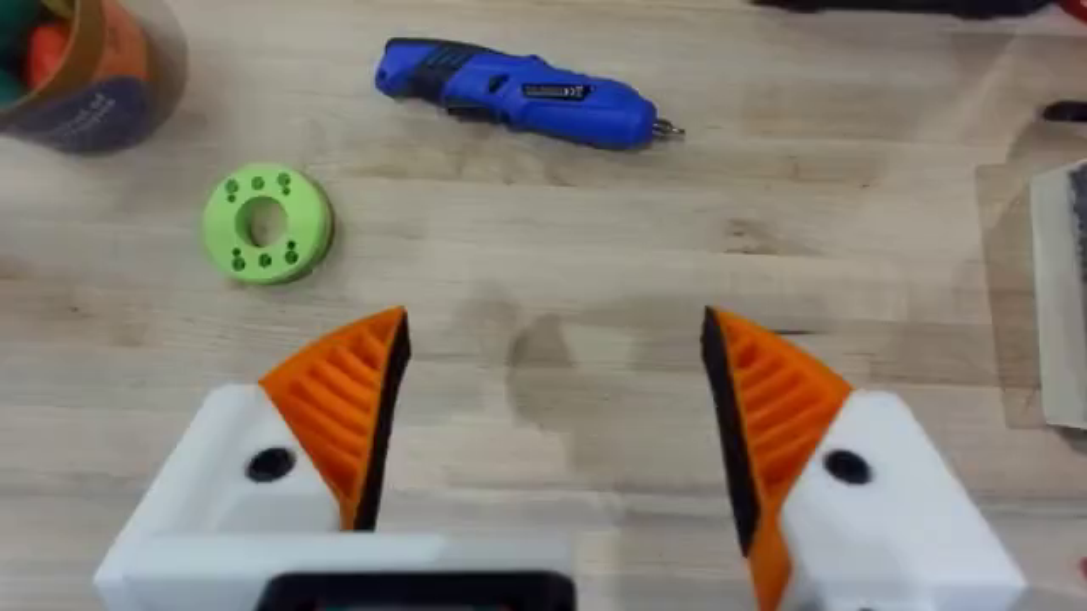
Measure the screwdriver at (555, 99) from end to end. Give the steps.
True size: about 21.9 cm
Edges: (382, 62), (672, 124)
Size in pixels = sqrt((672 - 382)^2 + (124 - 62)^2) = 297 px
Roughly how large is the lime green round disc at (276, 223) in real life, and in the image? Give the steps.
True size: about 9.2 cm
Edges: (202, 223), (332, 223)
Size in pixels = 332 - 202 = 130 px
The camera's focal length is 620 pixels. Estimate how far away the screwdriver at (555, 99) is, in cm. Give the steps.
Depth = focal length * true size / size in pixels = 620 * 21.9 / 297 = 45.7 cm
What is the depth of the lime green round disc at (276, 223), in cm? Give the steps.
Depth = focal length * true size / size in pixels = 620 * 9.2 / 130 = 43.9 cm
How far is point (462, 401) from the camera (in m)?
0.463
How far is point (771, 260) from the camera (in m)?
0.471
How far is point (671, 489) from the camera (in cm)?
45.9
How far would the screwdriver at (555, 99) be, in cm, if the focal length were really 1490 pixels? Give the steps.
Depth = focal length * true size / size in pixels = 1490 * 21.9 / 297 = 109.9 cm
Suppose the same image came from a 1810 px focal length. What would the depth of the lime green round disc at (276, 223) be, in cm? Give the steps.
Depth = focal length * true size / size in pixels = 1810 * 9.2 / 130 = 128.1 cm
